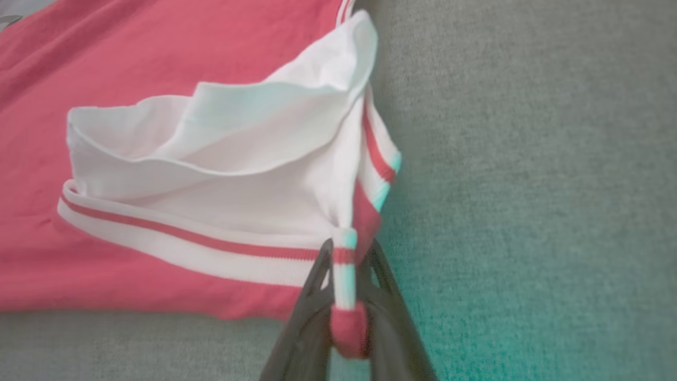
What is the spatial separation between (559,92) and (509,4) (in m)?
0.051

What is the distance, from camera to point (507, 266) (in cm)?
10.5

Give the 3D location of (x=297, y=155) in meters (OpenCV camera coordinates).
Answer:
(-0.015, -0.012, 0.119)

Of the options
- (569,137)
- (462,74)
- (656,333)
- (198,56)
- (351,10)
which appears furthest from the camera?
(198,56)

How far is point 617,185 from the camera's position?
0.346ft

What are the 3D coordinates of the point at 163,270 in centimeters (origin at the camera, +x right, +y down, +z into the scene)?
(-7.0, 3.2, 13.0)

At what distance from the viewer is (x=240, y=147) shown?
0.410 feet

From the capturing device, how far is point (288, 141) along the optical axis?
12.1 centimetres

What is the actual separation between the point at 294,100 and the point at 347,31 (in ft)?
0.107

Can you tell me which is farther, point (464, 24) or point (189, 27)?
point (189, 27)

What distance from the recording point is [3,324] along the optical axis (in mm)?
154

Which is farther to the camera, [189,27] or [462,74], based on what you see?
[189,27]

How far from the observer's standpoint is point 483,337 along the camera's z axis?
0.099 meters

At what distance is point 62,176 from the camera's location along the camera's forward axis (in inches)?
6.71

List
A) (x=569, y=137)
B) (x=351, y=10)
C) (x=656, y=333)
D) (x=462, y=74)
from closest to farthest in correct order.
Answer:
(x=656, y=333), (x=569, y=137), (x=462, y=74), (x=351, y=10)

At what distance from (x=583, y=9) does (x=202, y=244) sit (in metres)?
0.183

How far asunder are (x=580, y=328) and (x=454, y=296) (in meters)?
0.038

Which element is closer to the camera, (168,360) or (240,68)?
(168,360)

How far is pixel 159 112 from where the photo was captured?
14.1 centimetres

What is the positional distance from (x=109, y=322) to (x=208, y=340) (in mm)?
51

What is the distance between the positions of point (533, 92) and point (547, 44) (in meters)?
0.024

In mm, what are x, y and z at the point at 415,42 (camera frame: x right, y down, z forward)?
(34, -65, 150)

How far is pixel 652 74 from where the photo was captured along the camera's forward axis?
0.117 metres
